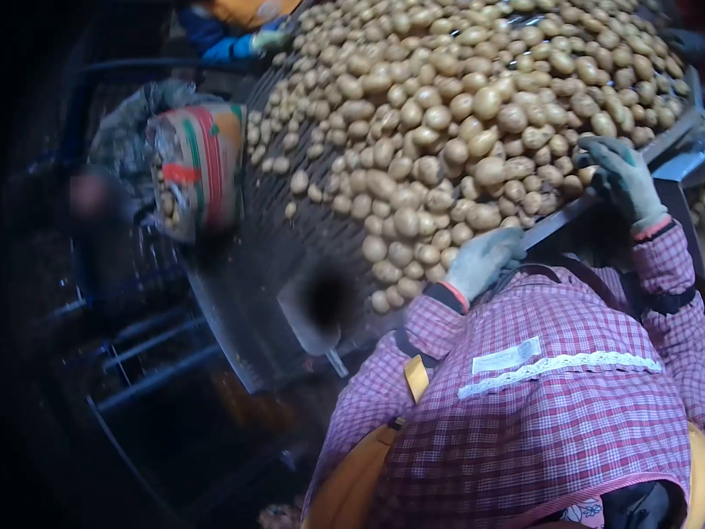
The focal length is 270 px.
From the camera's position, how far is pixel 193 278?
1303 millimetres

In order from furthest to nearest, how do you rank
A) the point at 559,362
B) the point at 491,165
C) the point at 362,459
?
the point at 491,165 > the point at 362,459 > the point at 559,362

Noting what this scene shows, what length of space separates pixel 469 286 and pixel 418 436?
0.765 feet

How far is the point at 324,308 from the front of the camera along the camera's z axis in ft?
2.495

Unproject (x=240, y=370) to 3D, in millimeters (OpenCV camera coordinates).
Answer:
(-595, 532, 1234)

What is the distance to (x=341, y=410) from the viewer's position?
1.053ft

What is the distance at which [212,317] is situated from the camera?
1.287 meters

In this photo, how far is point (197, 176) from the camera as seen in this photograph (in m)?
0.634

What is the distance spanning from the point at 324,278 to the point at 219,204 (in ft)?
1.330

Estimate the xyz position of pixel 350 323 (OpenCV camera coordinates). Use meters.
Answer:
(-0.007, 0.157, 0.718)

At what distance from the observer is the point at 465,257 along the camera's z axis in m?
0.361

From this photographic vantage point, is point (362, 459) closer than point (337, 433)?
Yes

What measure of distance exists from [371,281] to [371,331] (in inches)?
5.24

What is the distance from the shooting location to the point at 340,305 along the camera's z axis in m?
0.728

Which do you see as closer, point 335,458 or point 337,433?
point 335,458

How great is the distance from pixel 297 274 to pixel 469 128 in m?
0.614

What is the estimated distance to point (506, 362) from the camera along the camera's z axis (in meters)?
0.198

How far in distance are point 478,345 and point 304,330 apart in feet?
2.060

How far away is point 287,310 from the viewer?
0.842 m

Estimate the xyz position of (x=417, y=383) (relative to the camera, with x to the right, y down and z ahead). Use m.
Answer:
(0.074, 0.142, 0.293)

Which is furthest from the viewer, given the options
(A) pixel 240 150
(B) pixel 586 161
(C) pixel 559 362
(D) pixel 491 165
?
(A) pixel 240 150

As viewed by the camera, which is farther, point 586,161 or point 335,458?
point 586,161

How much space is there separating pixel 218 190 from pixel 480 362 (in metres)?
0.797
